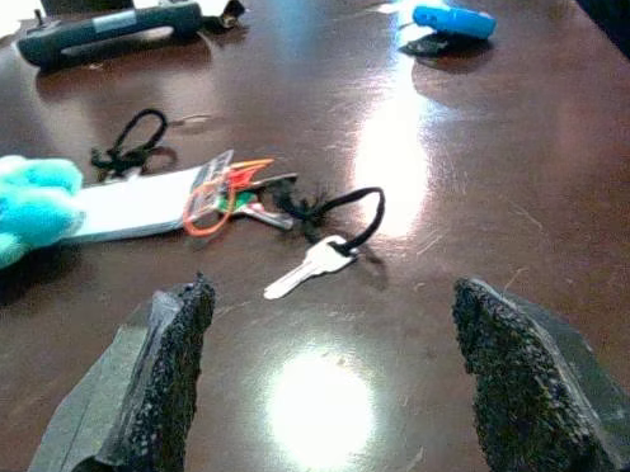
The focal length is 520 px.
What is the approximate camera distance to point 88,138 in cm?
39.8

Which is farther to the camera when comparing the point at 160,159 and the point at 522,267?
the point at 160,159

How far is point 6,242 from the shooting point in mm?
249

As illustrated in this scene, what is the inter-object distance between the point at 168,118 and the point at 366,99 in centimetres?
16.0

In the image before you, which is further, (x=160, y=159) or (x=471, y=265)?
(x=160, y=159)

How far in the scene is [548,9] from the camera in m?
0.533

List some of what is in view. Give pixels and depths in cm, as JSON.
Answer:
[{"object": "corded key", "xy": [315, 263], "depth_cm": 25.1}]

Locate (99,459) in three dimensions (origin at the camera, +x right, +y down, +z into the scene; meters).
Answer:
(-0.028, 0.029, 0.065)

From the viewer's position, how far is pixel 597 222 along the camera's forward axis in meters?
0.257

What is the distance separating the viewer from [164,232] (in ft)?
0.924

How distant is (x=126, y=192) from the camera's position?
0.319 m

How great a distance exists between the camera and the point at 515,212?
270 millimetres

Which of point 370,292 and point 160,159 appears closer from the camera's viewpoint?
point 370,292

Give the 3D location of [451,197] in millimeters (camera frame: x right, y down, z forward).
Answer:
(74, -21, 285)

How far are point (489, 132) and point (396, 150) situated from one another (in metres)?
0.064

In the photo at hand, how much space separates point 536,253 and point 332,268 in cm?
9.4

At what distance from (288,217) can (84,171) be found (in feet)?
0.552

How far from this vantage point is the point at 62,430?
0.228 feet
